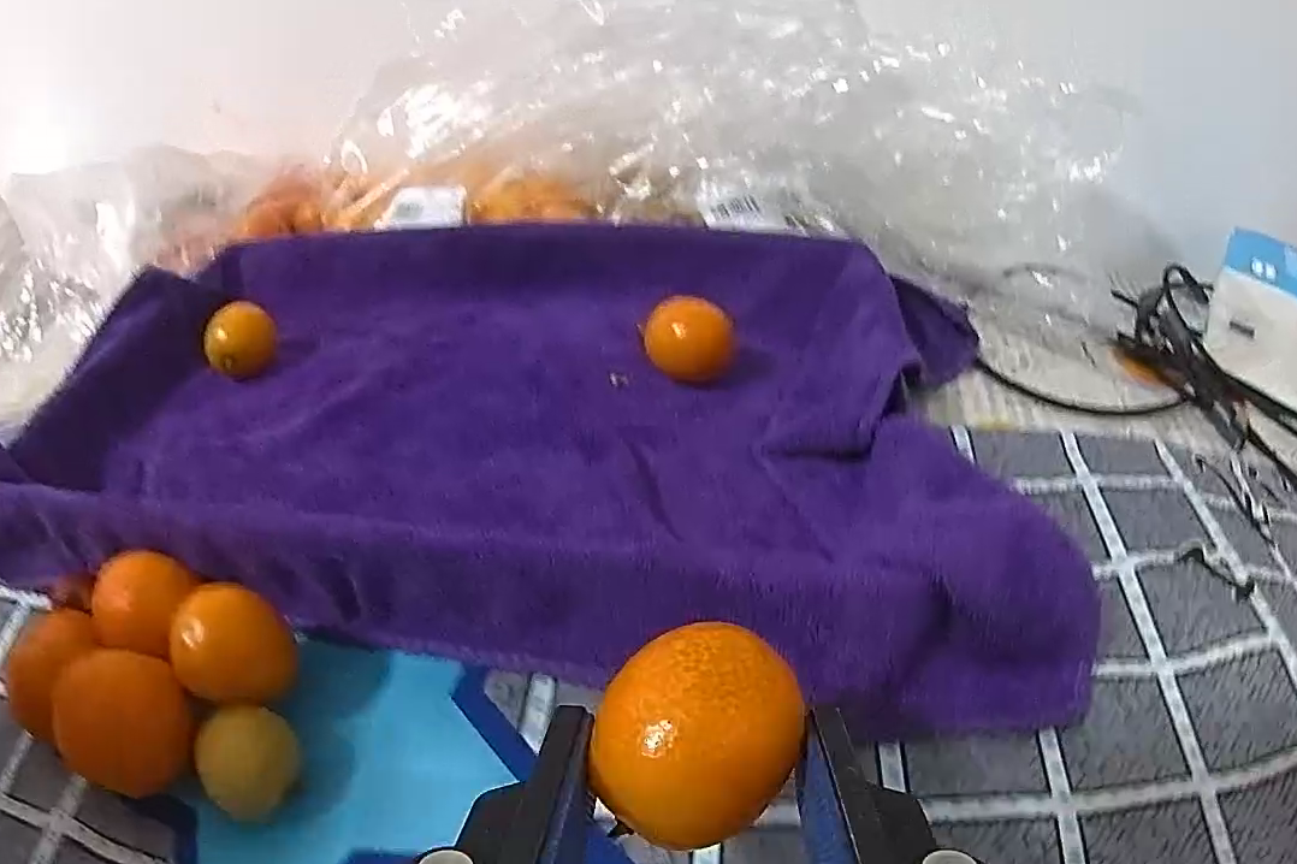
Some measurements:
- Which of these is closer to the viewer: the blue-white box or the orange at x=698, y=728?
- the orange
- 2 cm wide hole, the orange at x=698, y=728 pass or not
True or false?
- False
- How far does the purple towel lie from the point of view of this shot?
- Approximately 23.3 cm.
